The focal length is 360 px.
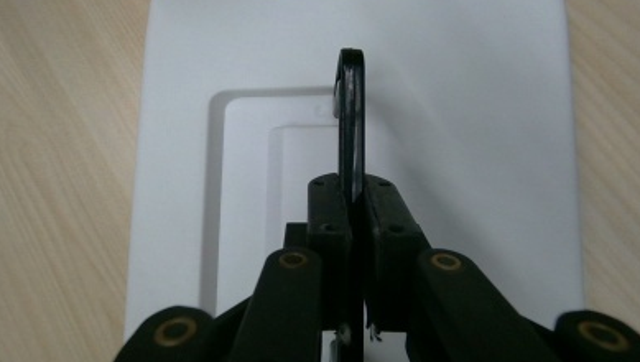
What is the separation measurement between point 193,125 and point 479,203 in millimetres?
114

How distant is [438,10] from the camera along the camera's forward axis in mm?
140

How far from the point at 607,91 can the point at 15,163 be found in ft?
0.982

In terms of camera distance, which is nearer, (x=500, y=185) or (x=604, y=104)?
(x=500, y=185)

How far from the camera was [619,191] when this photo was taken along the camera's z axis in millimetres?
161

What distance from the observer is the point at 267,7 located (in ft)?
0.495

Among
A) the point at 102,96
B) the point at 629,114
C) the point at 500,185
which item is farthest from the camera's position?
the point at 102,96

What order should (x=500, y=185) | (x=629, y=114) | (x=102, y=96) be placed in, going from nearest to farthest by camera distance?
(x=500, y=185), (x=629, y=114), (x=102, y=96)

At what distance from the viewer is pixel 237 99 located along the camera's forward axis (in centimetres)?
14.7

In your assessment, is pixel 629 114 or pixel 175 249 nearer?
pixel 175 249

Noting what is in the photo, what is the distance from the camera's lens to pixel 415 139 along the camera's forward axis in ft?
0.447

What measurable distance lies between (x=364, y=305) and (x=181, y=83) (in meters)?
0.115

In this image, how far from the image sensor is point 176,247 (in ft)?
0.441

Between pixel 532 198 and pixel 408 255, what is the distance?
80 mm

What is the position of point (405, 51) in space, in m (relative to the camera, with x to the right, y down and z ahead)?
(0.033, -0.050, 0.138)

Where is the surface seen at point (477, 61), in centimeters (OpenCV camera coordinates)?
(5.9, -4.5, 13.4)

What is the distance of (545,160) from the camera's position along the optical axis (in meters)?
0.129

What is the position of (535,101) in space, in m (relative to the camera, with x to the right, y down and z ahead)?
(0.077, -0.029, 0.129)

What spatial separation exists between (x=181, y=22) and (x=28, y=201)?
0.130 meters

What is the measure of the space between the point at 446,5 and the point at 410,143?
0.059m

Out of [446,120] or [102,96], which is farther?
[102,96]

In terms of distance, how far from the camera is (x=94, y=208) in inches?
7.17

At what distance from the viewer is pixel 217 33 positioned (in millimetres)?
148
